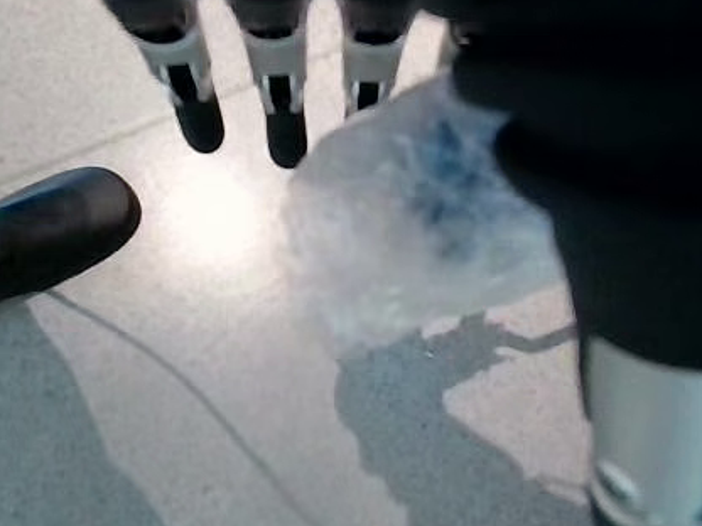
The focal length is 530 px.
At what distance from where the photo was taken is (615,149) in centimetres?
6.4

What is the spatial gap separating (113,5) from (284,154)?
130mm

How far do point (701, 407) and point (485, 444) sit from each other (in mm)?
384

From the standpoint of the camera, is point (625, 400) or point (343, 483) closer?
point (625, 400)

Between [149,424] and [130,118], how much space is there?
0.829 feet

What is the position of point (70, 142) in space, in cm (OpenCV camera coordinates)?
(-23.0, -9.7, 45.1)

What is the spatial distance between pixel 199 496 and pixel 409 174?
0.374 meters

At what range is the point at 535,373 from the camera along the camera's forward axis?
44.3 cm

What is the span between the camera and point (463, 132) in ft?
0.334

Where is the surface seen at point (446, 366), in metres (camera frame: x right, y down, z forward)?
(0.079, 0.087, 0.435)

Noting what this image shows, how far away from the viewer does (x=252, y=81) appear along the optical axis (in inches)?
18.79

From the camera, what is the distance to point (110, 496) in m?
0.388

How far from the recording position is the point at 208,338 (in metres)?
0.422

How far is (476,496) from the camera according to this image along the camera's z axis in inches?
16.37

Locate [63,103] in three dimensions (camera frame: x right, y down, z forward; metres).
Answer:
(-0.236, -0.129, 0.456)

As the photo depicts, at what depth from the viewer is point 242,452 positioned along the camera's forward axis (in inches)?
15.87

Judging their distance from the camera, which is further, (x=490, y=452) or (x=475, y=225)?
(x=490, y=452)

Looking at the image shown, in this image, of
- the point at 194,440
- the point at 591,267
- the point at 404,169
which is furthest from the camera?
the point at 194,440

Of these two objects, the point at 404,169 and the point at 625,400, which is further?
the point at 404,169

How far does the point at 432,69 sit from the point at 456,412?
0.290 m

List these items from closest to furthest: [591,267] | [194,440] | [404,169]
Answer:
[591,267] → [404,169] → [194,440]

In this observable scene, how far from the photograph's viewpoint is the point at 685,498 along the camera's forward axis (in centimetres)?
7.8

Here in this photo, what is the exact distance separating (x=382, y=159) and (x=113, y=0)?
0.056m
